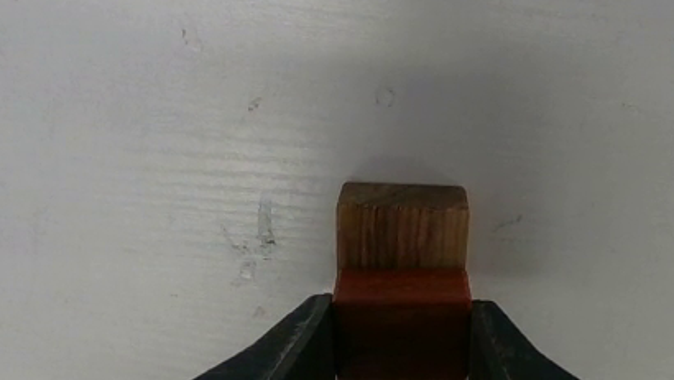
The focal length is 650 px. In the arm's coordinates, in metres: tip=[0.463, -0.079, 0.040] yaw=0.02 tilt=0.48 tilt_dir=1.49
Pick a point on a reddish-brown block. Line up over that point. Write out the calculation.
Reddish-brown block: at (401, 359)
Going straight down, the gripper lands at: (403, 312)
Gap right in the picture ≈ -0.001 m
Gap up in the picture ≈ -0.006 m
Picture right, in the arm's axes = (cos(yaw), sin(yaw)) = (cos(0.02), sin(0.02)) = (1.000, 0.020)
Picture up, in the arm's axes = (-sin(yaw), cos(yaw)) = (-0.020, 1.000)
Move = gap right · picture right + gap up · picture up = -0.001 · (1.000, 0.020) + (-0.006) · (-0.020, 1.000) = (-0.001, -0.006) m
New position = tip + move = (0.463, -0.079) + (-0.001, -0.006) = (0.462, -0.085) m
Distance to move = √((-0.001)² + (-0.006)²) = 0.006 m
Lined up before moving (within 0.02 m)? 0.006 < 0.02, so yes
